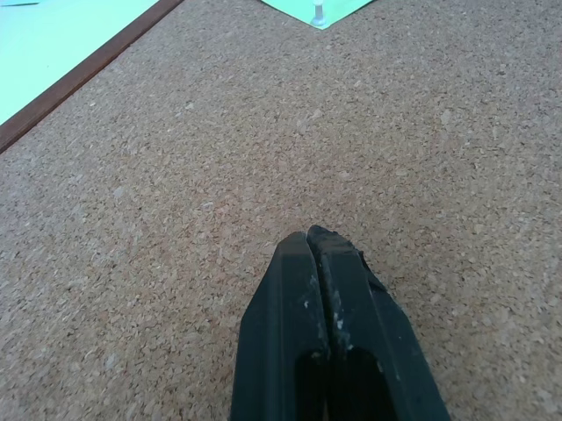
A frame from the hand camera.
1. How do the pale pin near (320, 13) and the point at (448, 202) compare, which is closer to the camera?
the point at (448, 202)
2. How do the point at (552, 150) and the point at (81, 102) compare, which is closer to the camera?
the point at (552, 150)
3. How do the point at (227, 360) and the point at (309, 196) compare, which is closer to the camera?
the point at (227, 360)
